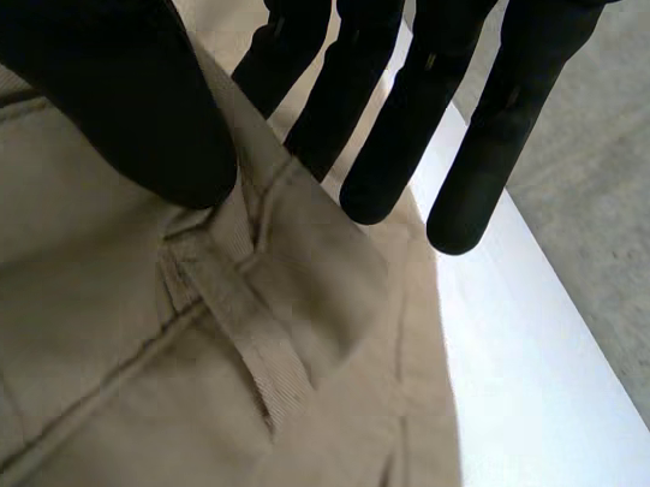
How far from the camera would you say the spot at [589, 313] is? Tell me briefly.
From where the picture was taken, the spot at [589, 313] is about 19.3 inches away.
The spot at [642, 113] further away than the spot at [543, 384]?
yes
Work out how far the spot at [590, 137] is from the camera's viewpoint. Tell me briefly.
The z-distance from the camera to the spot at [590, 137] is 19.4 inches.
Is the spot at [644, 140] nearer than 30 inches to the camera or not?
yes
